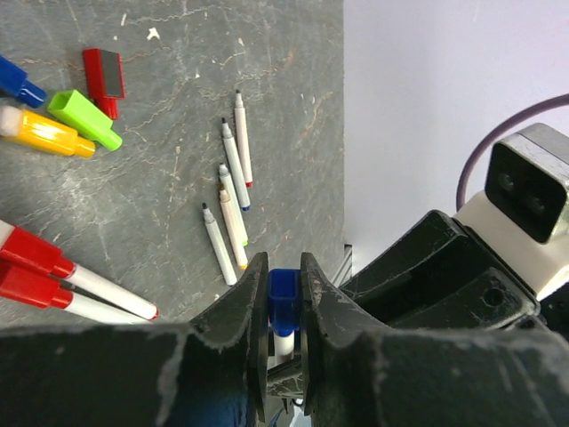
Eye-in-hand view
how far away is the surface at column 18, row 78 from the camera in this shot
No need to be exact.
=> 13 centimetres
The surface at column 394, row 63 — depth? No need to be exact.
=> 65 centimetres
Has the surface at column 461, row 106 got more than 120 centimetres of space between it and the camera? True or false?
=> false
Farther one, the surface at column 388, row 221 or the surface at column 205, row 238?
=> the surface at column 388, row 221
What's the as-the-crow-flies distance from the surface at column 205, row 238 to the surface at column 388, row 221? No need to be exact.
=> 55 centimetres
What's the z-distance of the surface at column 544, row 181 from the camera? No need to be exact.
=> 15 centimetres
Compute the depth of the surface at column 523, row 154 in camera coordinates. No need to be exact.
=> 15 centimetres
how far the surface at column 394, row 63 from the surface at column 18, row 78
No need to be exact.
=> 64 centimetres
